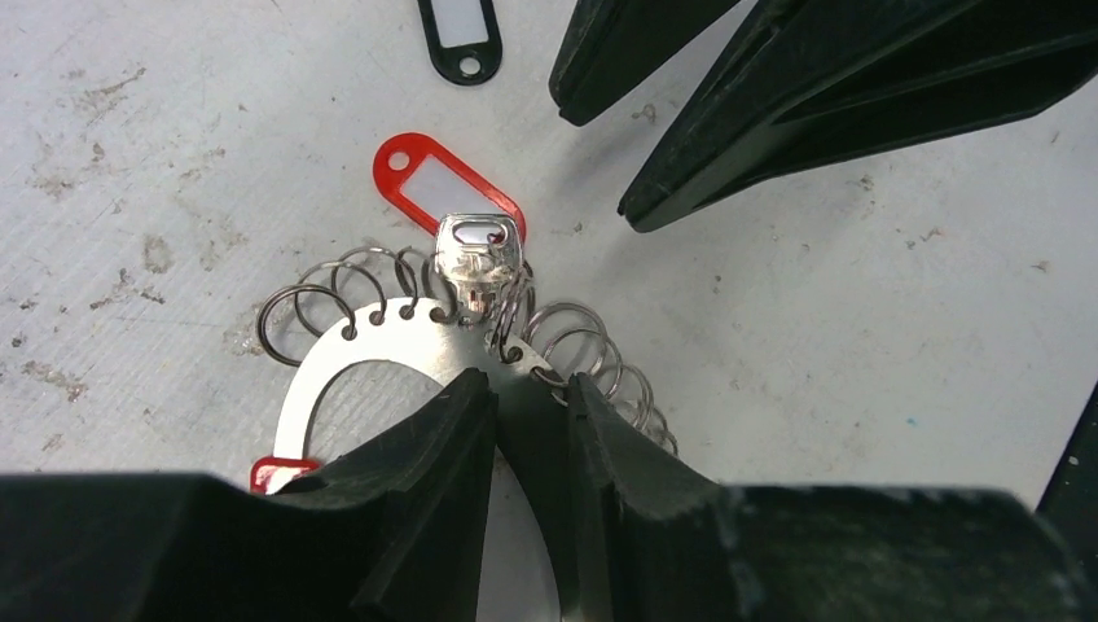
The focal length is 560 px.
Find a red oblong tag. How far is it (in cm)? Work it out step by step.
Position in the image: (429, 182)
Edge pixels: (424, 229), (471, 168)
Apparent size = sqrt((471 - 424)**2 + (229 - 168)**2) = 77 px
Real size ~ 2.3 cm
Depth = focal length * real size / apparent size = 560 * 2.3 / 77 = 16.7 cm
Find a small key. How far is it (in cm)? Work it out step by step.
Position in the image: (478, 242)
Edge pixels: (479, 214), (479, 315)
Apparent size = 315 - 214 = 101 px
Real size ~ 2.8 cm
Depth = focal length * real size / apparent size = 560 * 2.8 / 101 = 15.5 cm
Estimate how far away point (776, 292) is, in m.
0.175
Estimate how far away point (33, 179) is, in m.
0.146
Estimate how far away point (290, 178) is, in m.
0.156
